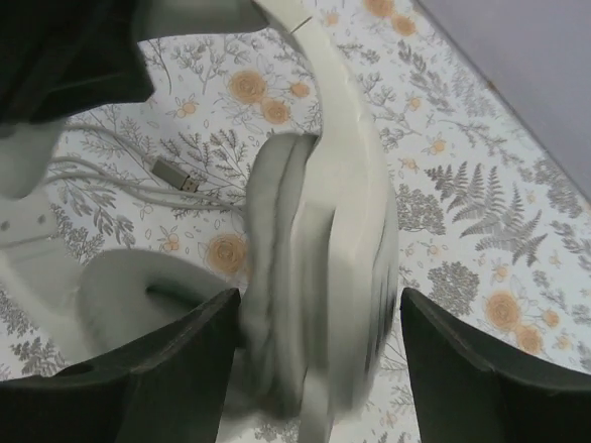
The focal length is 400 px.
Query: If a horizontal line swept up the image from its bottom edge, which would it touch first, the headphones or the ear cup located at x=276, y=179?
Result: the headphones
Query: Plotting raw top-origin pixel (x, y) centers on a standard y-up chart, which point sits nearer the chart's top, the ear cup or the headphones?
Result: the headphones
